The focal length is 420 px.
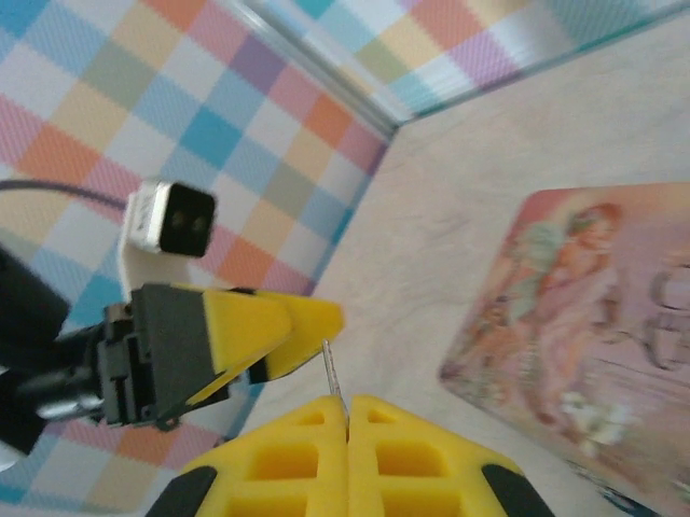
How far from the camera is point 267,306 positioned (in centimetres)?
18.7

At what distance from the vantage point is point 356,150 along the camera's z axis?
0.915m

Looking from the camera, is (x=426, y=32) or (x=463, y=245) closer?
(x=463, y=245)

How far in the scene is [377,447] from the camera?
71 mm

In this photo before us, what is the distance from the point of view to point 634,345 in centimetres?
23.1

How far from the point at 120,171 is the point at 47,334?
1.791 feet

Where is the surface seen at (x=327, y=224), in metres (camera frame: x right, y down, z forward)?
(-0.027, -0.074, 0.890)

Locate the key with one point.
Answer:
(331, 372)

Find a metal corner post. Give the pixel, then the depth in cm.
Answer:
(314, 64), 83.7 cm

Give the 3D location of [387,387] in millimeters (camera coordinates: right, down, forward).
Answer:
(57, 151, 502)

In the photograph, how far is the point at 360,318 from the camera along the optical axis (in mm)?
624

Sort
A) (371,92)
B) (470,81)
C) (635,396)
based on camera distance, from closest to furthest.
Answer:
(635,396), (470,81), (371,92)

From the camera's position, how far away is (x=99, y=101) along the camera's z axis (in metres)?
0.690

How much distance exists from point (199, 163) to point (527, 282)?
632mm

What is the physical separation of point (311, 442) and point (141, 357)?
5.89 inches

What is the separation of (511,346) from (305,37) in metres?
0.740

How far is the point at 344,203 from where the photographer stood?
908 mm

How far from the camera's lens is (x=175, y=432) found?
764 millimetres

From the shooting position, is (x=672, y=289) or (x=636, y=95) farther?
(x=636, y=95)
